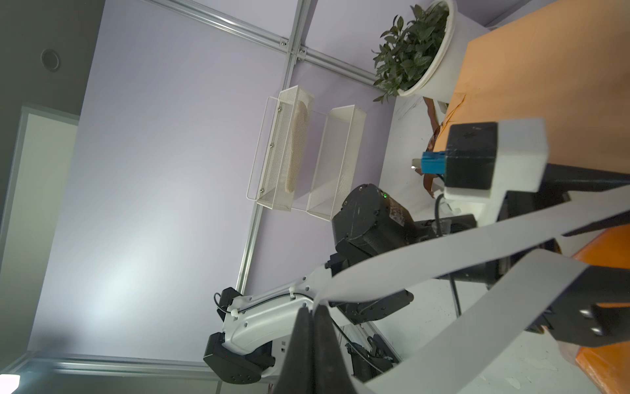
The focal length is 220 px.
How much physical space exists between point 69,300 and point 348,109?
95.6 cm

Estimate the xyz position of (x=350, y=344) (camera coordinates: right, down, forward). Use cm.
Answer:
(8.8, 31.6, 49.2)

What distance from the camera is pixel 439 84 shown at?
0.43m

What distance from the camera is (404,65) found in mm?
416

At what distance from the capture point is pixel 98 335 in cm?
65.0

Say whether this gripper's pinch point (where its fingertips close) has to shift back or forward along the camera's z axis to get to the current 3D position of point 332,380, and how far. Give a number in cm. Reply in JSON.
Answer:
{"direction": "back", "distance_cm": 3.7}

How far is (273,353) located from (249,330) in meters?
0.07

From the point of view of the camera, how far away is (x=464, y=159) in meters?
0.13

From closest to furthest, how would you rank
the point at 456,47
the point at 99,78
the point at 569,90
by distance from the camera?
the point at 569,90
the point at 456,47
the point at 99,78

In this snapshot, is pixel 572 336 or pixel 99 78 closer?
pixel 572 336

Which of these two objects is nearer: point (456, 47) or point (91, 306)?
point (456, 47)

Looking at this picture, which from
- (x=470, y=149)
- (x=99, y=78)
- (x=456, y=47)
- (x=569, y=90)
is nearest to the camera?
(x=470, y=149)

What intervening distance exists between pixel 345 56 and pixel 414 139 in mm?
345

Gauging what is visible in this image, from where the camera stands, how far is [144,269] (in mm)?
671

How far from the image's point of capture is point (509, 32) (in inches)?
10.82

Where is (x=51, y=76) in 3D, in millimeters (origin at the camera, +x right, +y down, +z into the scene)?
(-1873, -780, 1583)

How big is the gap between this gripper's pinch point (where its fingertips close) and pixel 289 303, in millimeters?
234

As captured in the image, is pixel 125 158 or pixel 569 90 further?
pixel 125 158

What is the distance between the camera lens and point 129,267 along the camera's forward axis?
661 millimetres

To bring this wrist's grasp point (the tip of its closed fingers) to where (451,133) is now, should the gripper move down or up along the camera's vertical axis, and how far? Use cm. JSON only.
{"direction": "up", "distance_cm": 8.6}

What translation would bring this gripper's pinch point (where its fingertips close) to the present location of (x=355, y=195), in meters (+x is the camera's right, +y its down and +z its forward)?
(0.046, -0.048, 0.139)

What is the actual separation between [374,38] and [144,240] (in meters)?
0.87

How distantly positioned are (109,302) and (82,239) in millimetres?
188

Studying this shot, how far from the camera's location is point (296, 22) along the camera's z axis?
618 mm

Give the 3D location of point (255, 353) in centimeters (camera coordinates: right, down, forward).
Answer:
(-8.4, 22.7, 33.3)

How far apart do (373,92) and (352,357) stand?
77.0 cm

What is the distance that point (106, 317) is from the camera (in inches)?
25.69
